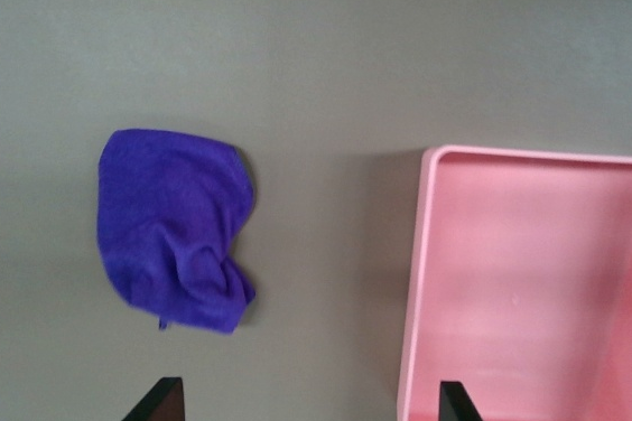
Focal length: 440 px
In a left-to-right mirrored copy of this picture, which half holds the purple cloth near column 176, row 196: left or right?
Answer:
right
Does a rightward nudge carry the purple cloth near column 176, row 196 away from the centre or toward the centre of the image?
Answer:
toward the centre
